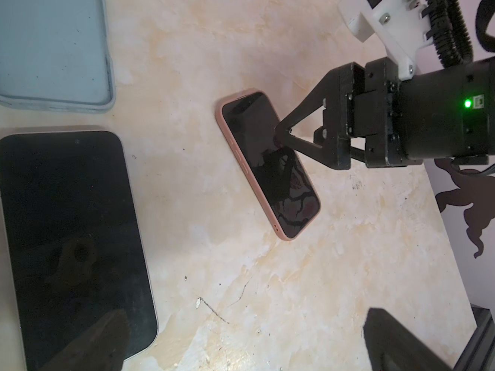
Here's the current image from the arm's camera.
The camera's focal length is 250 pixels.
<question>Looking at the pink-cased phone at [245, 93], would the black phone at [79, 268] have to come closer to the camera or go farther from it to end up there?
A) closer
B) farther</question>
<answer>B</answer>
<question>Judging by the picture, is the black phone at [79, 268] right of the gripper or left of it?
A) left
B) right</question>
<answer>A</answer>
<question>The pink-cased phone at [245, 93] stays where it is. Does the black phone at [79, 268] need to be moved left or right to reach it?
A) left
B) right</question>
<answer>B</answer>
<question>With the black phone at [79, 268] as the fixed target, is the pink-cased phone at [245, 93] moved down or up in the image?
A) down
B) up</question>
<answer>A</answer>
